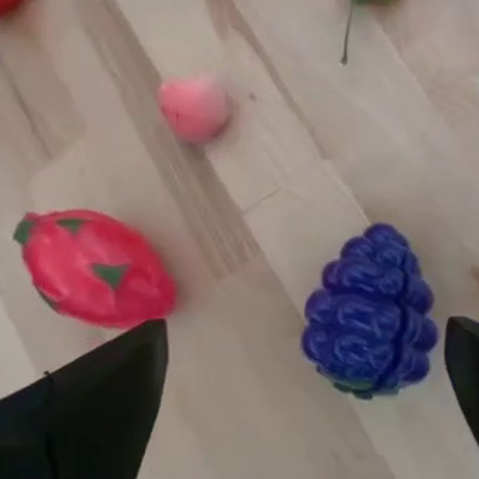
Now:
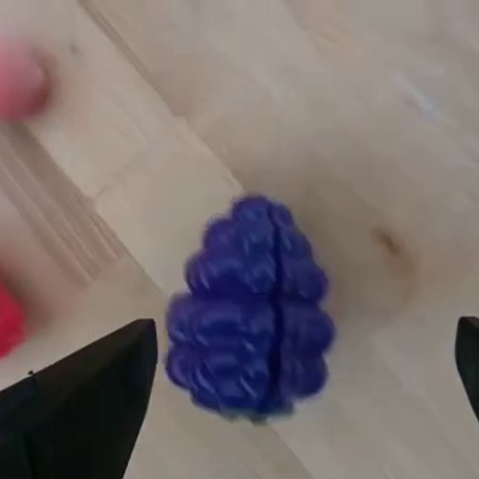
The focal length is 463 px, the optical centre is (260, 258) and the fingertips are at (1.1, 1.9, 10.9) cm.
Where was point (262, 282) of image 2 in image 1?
[390, 287]
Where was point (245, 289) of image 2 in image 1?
[377, 290]
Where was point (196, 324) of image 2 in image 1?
[339, 310]
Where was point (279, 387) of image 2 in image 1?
[396, 369]
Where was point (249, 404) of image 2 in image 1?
[372, 376]
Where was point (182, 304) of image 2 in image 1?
[320, 296]
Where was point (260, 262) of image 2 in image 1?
[390, 272]
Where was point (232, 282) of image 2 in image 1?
[368, 284]
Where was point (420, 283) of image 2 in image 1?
out of view
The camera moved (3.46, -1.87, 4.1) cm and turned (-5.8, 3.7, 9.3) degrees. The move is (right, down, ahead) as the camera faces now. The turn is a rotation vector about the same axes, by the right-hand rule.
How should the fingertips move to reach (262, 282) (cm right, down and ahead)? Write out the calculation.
Match in image 1: (390, 287)
Lens distortion: small
Corrected for the turn = (390, 287) rotated by (5.8, -3.7, -9.3) degrees = (358, 222)
Disparity in x = 358 - 262 = 96 px
Pixels from centre = 358 - 260 = 98 px
Depth = (focal length × move right - pixels from centre × move ahead) / disparity = (463 × 3.46 - 98 × 4.1) / 96 = (1601.98 - 401.8) / 96 = 1200.18 / 96 = 12.5 cm
Right of the camera = (x - centre x) × depth / focal length = (262 - 260) × 12.5 / 463 = 0.1 cm
Down from the camera = (y - centre y) × depth / focal length = (282 - 258) × 12.5 / 463 = 0.6 cm
From the fingertips = (right, down, depth) - fingertips = (0.1, 0.6, 12.5) - (1.1, 1.9, 10.9) = (-1.0, -1.3, 1.6) cm
If I closed now, would that point be between the fingertips? no
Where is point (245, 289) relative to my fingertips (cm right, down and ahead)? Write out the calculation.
Match in image 1: (377, 290)
Lens distortion: small
Corrected for the turn = (377, 290) rotated by (5.8, -3.7, -9.3) degrees = (346, 226)
Disparity in x = 346 - 245 = 101 px
Pixels from centre = 346 - 260 = 86 px
Depth = (focal length × move right - pixels from centre × move ahead) / disparity = (463 × 3.46 - 86 × 4.1) / 101 = (1601.98 - 352.6) / 101 = 1249.38 / 101 = 12.4 cm
Right of the camera = (x - centre x) × depth / focal length = (245 - 260) × 12.4 / 463 = -0.4 cm
Down from the camera = (y - centre y) × depth / focal length = (289 - 258) × 12.4 / 463 = 0.8 cm
From the fingertips = (right, down, depth) - fingertips = (-0.4, 0.8, 12.4) - (1.1, 1.9, 10.9) = (-1.5, -1.1, 1.5) cm
If I closed now, would that point be between the fingertips? no
